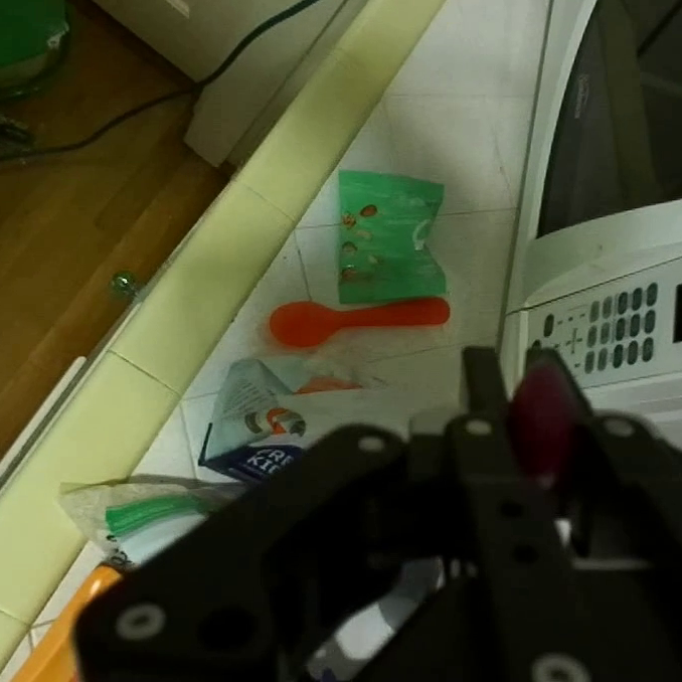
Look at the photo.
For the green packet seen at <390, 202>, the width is 6.7 cm.
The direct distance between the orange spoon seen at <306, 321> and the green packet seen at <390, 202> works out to 11.7 cm.
